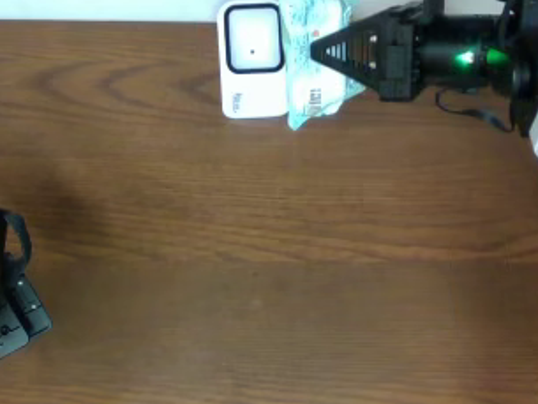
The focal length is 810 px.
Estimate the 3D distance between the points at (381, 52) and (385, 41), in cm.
1.5
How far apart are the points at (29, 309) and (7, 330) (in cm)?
2.9
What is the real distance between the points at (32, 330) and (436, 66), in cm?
38.8
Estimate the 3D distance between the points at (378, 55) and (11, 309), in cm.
37.3
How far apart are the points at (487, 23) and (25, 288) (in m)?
0.418
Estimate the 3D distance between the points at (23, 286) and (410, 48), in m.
0.355
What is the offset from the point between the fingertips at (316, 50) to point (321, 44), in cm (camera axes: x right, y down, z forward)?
0.4, -0.2, -0.9
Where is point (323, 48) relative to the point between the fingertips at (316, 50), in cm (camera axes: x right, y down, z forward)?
0.5, 0.1, -0.9
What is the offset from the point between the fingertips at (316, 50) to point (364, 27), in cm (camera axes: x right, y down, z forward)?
3.5, -0.6, -4.4
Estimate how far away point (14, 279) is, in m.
0.615
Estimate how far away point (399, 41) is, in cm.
63.9
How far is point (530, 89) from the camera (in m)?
0.567
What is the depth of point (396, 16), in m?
0.661
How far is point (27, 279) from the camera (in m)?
0.612
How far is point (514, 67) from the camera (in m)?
0.567
